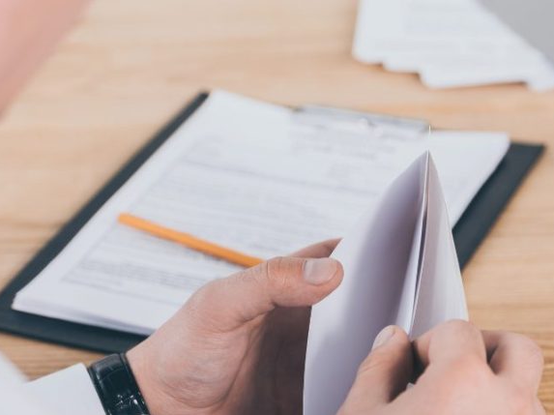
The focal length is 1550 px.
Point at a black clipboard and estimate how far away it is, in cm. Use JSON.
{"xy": [125, 340], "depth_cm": 83.0}
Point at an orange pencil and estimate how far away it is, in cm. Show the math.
Position in the image: (188, 241)
Edge pixels: (118, 216), (261, 262)
Apparent size = √((261 − 118)² + (262 − 216)²) = 150 px
Real size ≈ 8.6 cm
Depth = focal length × real size / apparent size = 1550 × 8.6 / 150 = 88.9 cm
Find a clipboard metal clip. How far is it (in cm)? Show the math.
Position in the image: (361, 122)
Edge pixels: (293, 114), (429, 131)
Apparent size = √((429 − 293)² + (131 − 114)²) = 137 px
Real size ≈ 8.8 cm
Depth = focal length × real size / apparent size = 1550 × 8.8 / 137 = 99.6 cm
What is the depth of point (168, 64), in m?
1.12
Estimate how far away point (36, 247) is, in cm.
90.8
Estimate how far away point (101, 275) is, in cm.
86.6
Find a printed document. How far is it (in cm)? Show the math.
Position in the image: (242, 203)
Edge pixels: (14, 304), (501, 133)
Apparent size = √((501 − 14)² + (304 − 133)²) = 516 px
Real size ≈ 30.9 cm
Depth = focal length × real size / apparent size = 1550 × 30.9 / 516 = 92.8 cm
